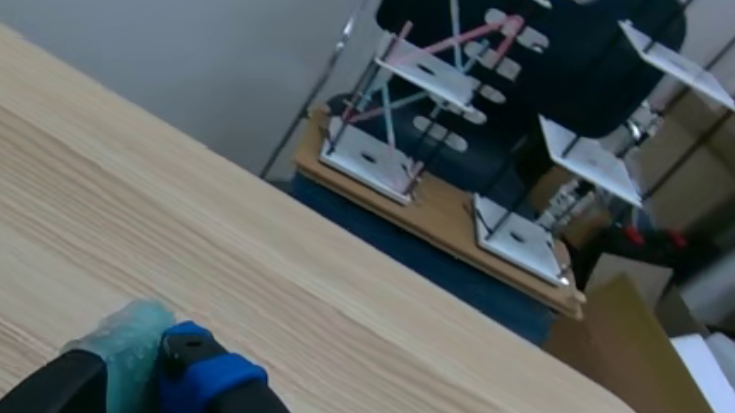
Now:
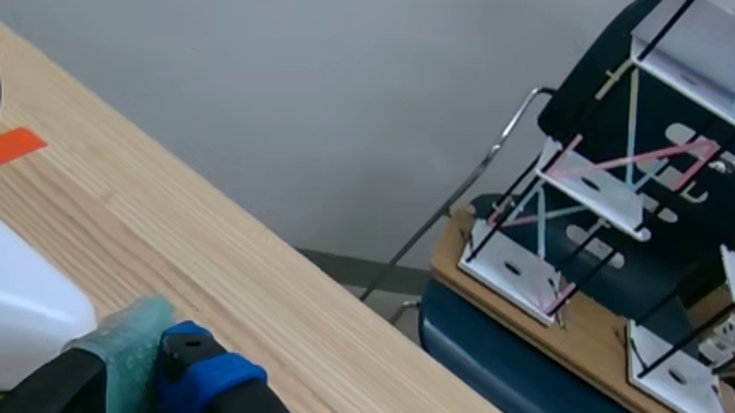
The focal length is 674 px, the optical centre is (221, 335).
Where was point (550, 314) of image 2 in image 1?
[406, 193]
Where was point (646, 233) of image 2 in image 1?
[482, 117]
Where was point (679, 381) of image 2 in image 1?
[519, 240]
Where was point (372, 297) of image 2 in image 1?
hidden
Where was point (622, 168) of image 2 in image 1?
[450, 52]
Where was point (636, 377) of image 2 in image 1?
[483, 241]
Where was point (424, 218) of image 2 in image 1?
[287, 124]
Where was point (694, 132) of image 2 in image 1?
[506, 14]
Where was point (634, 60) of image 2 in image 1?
out of view
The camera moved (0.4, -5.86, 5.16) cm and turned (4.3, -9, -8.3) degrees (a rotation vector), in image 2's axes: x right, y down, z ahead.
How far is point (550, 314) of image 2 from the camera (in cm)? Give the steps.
In image 1: (406, 193)
Lens distortion: small
Without the rotation = (406, 193) rotated by (-4.3, 9, 8.3) degrees = (539, 275)
Disparity in y = 275 - 314 = -39 px
Pixels from centre = 275 - 335 = -60 px
Depth = (focal length · move down - pixels from centre · move ahead) / disparity = (674 · (-5.86) - (-60) · 5.16) / (-39) = (-3949.64 - (-309.6)) / (-39) = -3640.04 / (-39) = 93.3 cm
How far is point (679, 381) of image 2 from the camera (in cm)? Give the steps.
In image 1: (519, 240)
Lens distortion: too large to triangulate
Depth by eye ≈ 93.7 cm
